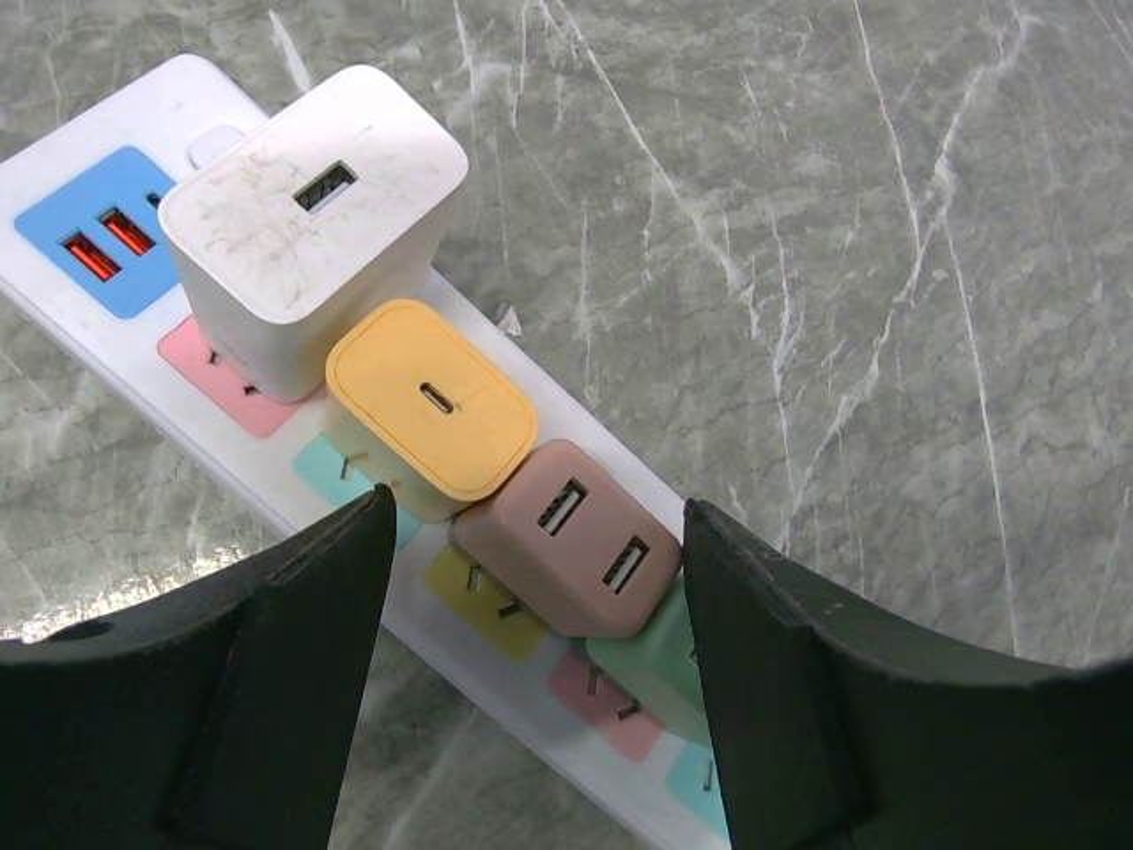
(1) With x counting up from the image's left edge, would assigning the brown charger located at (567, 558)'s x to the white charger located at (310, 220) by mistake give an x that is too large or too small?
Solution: too large
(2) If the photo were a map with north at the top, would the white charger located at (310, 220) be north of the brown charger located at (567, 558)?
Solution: yes
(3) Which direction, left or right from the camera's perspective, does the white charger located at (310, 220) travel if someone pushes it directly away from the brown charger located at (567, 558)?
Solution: left
